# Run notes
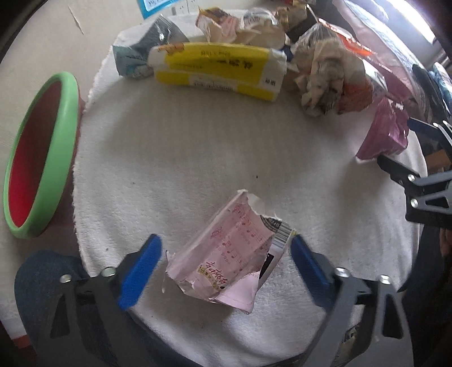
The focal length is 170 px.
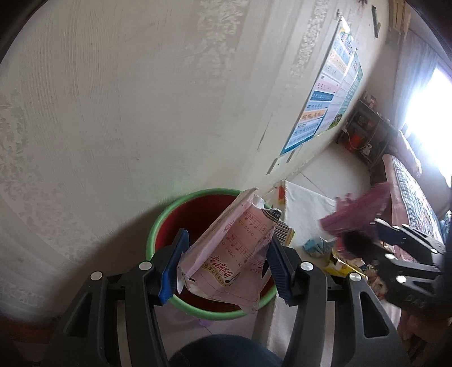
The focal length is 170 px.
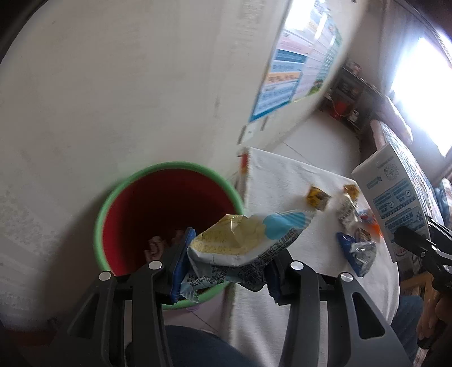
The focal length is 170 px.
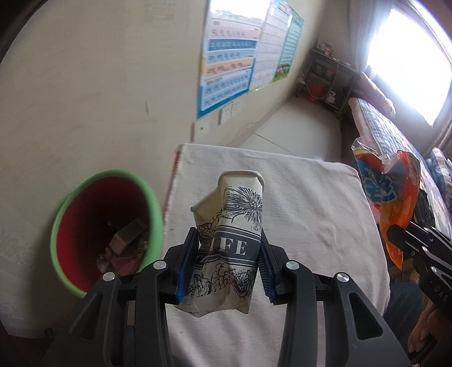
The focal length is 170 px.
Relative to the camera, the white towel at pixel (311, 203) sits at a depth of thirty-six centimetres.
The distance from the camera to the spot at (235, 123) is eighty-nine centimetres.
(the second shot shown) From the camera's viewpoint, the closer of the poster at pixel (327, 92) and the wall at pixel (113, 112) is the wall.
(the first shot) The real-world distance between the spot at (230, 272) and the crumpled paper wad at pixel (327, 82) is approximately fifteen centimetres.
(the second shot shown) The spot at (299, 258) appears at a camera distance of eight centimetres.
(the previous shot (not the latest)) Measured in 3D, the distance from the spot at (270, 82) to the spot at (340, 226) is forty-nine centimetres.
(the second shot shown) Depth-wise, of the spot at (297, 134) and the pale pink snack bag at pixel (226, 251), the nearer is the pale pink snack bag at pixel (226, 251).
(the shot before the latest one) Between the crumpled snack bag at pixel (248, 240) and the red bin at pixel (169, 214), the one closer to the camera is the crumpled snack bag.
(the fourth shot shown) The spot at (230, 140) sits ninety-six centimetres from the camera.
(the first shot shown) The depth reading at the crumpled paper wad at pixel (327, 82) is ten centimetres.
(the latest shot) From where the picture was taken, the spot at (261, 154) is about forty-two centimetres away.
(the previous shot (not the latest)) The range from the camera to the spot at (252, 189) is thirty-four centimetres.
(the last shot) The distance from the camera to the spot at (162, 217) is twenty-nine centimetres.
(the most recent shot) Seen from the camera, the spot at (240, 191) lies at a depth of nine centimetres.
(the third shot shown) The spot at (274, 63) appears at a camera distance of forty-two centimetres.
